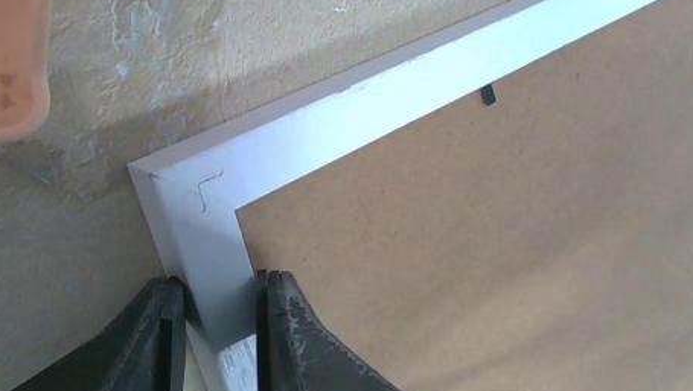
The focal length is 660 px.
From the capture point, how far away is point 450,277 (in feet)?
0.64

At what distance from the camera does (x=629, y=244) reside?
246mm

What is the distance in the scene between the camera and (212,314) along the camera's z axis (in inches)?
5.68

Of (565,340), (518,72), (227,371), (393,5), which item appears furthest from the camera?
(565,340)

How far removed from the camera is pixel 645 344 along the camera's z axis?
263 millimetres

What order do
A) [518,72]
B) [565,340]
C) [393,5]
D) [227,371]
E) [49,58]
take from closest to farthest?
1. [49,58]
2. [227,371]
3. [393,5]
4. [518,72]
5. [565,340]

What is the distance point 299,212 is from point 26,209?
0.06m

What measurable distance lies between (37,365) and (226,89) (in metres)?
0.07

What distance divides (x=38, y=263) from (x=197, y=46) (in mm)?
58

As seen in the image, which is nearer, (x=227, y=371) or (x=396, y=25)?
(x=227, y=371)

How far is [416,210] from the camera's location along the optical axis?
0.18 metres

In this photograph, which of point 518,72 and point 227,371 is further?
point 518,72

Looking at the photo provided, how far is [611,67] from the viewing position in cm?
22.1

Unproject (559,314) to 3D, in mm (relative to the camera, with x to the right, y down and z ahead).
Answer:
(69, 39, 228)

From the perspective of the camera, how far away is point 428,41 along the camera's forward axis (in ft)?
0.58

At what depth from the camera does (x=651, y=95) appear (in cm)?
23.7

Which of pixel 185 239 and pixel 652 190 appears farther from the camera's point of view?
pixel 652 190

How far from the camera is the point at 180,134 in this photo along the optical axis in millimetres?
144

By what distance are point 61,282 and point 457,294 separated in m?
0.11

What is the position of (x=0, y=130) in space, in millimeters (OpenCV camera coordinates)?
(-68, -13, 120)

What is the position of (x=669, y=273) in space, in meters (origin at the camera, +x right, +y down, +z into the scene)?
(0.120, 0.029, 0.265)

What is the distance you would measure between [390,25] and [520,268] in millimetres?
87

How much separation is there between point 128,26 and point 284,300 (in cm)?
6.5
